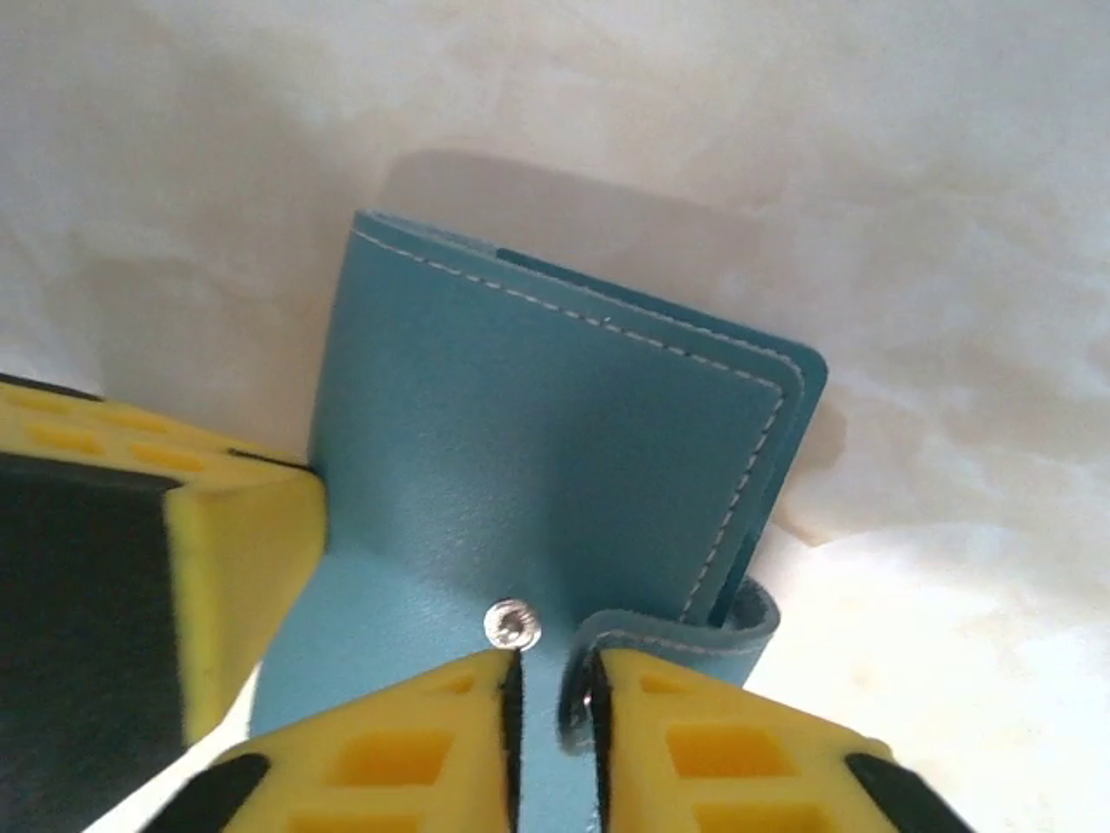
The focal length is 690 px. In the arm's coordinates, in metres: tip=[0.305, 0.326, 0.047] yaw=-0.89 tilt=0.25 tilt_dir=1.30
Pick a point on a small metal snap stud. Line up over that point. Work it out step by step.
Small metal snap stud: pixel (507, 623)
Spot straight below the gripper: (559, 681)
Gap right in the image ≈ -0.010 m
Gap up in the image ≈ 0.003 m
Image right, in the arm's axes = (cos(yaw), sin(yaw)) = (cos(-0.89), sin(-0.89)) = (0.629, -0.777)
Image up, in the arm's axes = (-sin(yaw), cos(yaw)) = (0.777, 0.629)
Move = gap right * image right + gap up * image up = -0.010 * (0.629, -0.777) + 0.003 * (0.777, 0.629) = (-0.004, 0.010) m
Target = tip + move = (0.305, 0.326) + (-0.004, 0.010) = (0.301, 0.336) m
Length of the move = sqrt((-0.004)^2 + 0.010^2) = 0.011 m
Lined up before moving (within 0.02 m)? 0.011 < 0.02, so yes
